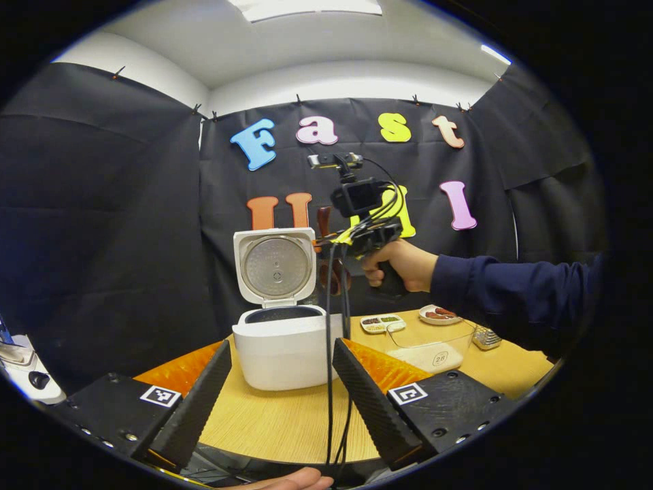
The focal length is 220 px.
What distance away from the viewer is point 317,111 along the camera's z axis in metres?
0.994

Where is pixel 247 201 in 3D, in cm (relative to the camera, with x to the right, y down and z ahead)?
(-37.5, -24.3, 97.5)

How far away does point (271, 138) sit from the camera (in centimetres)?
98.9

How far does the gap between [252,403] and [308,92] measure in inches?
62.27

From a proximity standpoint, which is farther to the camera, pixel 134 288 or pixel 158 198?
pixel 158 198

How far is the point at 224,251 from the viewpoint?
93.5 cm

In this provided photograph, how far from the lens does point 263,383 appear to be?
0.322m

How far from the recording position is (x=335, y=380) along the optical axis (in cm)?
38.4

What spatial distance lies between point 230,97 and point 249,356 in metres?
1.686

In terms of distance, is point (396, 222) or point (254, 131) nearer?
point (396, 222)

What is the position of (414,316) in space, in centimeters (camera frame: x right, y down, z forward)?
(34.8, 30.4, 74.5)

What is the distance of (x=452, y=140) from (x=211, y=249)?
1450mm

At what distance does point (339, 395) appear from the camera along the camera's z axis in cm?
33.0

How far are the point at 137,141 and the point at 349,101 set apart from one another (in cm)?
111.3

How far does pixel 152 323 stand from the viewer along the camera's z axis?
588 mm

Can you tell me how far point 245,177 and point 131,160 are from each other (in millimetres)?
571

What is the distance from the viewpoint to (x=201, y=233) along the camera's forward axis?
92.9 centimetres

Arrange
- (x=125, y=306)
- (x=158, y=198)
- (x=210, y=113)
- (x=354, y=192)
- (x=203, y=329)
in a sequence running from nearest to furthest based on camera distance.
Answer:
(x=354, y=192) → (x=125, y=306) → (x=158, y=198) → (x=203, y=329) → (x=210, y=113)

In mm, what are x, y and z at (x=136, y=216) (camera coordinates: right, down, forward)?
(-714, -134, 585)

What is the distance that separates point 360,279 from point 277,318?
49.1 centimetres

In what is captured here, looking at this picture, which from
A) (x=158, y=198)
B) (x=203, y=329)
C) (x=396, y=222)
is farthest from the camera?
(x=203, y=329)

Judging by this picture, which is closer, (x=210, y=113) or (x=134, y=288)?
(x=134, y=288)

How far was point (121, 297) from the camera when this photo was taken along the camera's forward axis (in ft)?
1.602
